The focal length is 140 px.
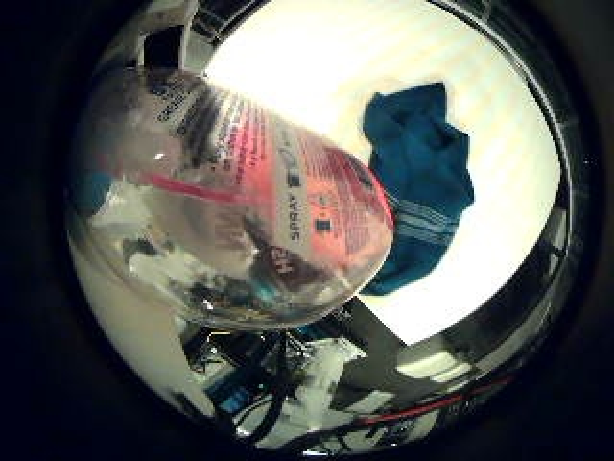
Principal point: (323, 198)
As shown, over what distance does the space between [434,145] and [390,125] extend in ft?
0.326

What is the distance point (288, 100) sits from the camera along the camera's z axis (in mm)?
391

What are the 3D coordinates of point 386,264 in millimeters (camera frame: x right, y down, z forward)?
(126, 162, 279)

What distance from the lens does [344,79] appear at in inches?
12.90

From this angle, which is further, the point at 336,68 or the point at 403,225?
the point at 336,68

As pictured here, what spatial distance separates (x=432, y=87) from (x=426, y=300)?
560 mm

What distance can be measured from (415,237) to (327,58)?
0.552 meters

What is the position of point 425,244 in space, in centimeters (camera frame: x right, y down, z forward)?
(20.7, 11.8, 26.1)

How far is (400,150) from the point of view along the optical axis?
0.237 m

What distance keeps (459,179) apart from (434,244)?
148 millimetres

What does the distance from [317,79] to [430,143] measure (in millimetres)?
353

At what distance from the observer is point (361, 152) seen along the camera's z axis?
0.330 meters

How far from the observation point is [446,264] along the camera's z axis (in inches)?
10.65

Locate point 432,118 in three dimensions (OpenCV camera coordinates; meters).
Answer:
(0.222, -0.154, 0.243)

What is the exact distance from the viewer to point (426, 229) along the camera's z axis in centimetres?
26.4

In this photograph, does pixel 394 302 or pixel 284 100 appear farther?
pixel 284 100

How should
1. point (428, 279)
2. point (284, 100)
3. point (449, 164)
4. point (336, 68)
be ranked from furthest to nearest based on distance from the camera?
point (284, 100), point (336, 68), point (428, 279), point (449, 164)

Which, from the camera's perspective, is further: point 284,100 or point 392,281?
point 284,100

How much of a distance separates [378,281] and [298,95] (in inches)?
21.45

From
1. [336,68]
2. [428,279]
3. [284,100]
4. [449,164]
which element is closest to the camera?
[449,164]

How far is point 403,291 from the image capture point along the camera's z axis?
0.305 metres

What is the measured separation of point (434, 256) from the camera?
0.245 metres

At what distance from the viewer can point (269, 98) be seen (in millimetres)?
414
